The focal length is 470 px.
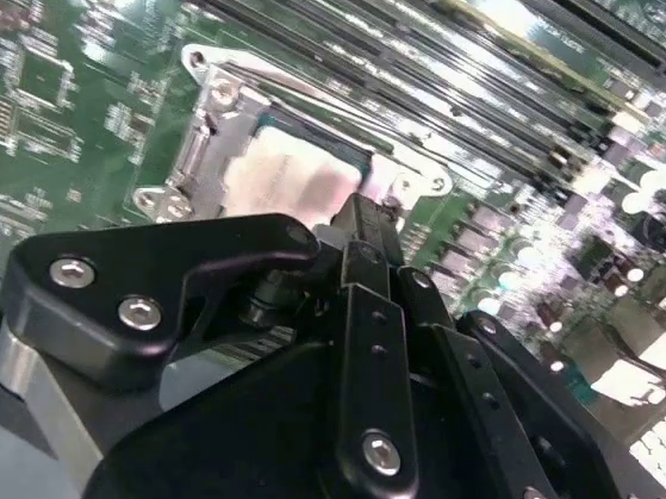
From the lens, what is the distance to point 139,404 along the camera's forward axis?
0.068 metres

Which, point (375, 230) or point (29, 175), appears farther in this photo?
point (29, 175)

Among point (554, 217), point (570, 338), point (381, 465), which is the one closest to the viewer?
point (381, 465)

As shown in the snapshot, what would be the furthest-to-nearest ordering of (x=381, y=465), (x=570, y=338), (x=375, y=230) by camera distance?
(x=570, y=338) → (x=375, y=230) → (x=381, y=465)

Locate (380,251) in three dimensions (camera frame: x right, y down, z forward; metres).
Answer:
(0.013, 0.001, 0.126)

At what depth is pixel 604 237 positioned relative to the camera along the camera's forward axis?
0.189m

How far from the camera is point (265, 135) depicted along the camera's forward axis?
16.1 centimetres

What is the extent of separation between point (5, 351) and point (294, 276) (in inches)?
2.19

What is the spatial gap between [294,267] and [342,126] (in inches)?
3.05

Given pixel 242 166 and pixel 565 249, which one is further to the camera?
pixel 565 249

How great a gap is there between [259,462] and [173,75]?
0.139 metres

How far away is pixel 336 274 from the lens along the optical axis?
0.112 m

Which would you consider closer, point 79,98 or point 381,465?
point 381,465

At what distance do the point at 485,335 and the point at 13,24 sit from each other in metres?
0.174

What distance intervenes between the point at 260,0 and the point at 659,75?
129 millimetres

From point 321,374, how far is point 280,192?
0.331 ft

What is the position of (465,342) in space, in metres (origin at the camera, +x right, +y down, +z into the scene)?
(0.028, 0.020, 0.099)

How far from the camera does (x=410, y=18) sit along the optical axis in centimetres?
14.9

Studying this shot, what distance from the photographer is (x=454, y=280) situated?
191mm

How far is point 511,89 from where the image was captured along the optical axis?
16.0cm

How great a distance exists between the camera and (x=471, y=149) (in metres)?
0.171

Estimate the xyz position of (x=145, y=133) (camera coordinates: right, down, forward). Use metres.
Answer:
(-0.068, -0.042, 0.169)

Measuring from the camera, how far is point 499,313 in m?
0.206
